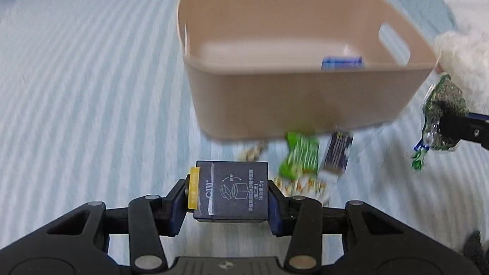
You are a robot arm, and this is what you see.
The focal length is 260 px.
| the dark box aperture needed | 3.5 cm |
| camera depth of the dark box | 12.6 cm |
